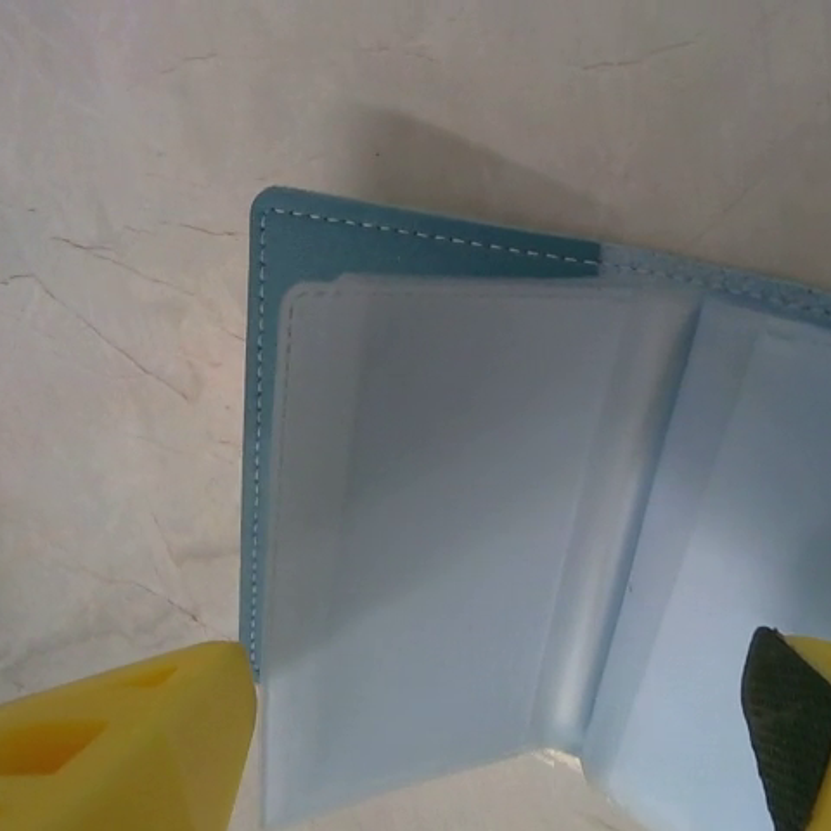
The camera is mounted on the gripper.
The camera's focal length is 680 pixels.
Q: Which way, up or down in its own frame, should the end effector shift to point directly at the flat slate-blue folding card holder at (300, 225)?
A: up
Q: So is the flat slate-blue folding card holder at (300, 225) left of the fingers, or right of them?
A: left
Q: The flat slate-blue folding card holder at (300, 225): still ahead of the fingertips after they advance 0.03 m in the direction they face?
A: yes
